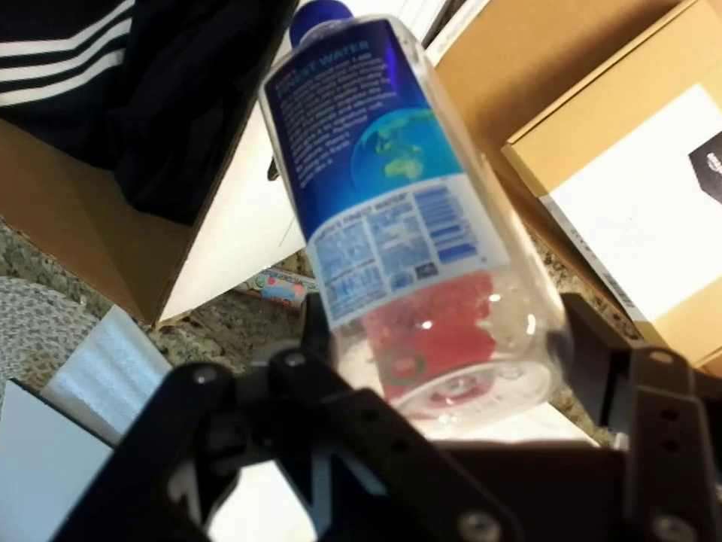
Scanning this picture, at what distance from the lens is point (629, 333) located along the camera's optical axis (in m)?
0.506

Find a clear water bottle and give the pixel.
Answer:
(388, 165)

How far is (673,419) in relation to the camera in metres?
0.097

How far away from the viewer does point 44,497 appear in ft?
2.061

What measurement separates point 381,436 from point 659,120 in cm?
41.4

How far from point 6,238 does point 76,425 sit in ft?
0.681

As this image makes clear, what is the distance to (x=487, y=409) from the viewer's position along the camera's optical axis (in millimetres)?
152

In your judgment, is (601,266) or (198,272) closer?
(198,272)

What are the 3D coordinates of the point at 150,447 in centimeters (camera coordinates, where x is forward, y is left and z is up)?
(9.3, 3.6, -3.0)

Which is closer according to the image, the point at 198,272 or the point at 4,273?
the point at 198,272

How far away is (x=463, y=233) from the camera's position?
5.60 inches

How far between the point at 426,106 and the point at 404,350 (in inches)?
2.84

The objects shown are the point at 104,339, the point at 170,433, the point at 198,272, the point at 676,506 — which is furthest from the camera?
the point at 104,339

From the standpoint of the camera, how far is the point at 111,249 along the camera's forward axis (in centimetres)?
38.5

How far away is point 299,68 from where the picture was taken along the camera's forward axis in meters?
0.173

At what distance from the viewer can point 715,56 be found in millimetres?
401

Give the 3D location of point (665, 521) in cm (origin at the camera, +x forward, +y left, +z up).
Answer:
(7.2, -3.9, -3.2)
